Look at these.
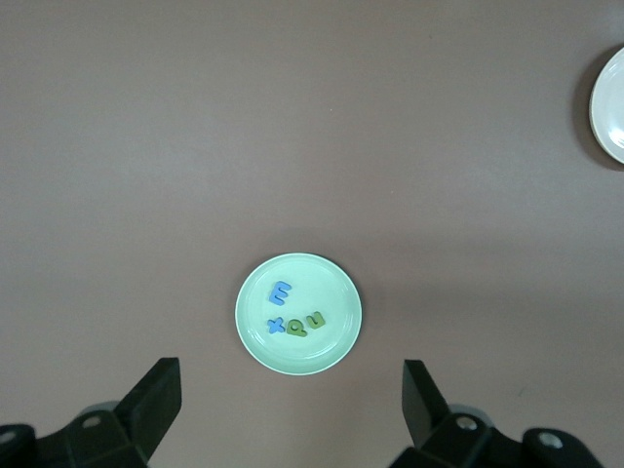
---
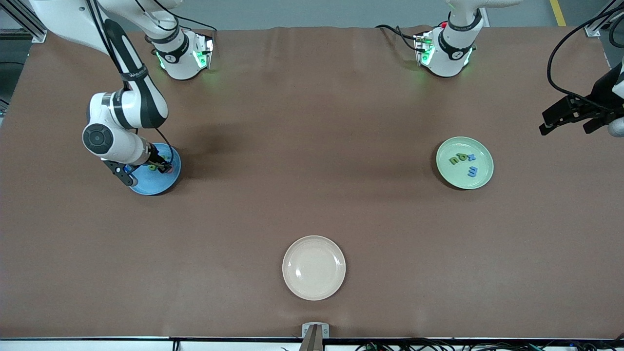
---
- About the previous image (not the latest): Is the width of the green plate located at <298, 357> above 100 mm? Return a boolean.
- true
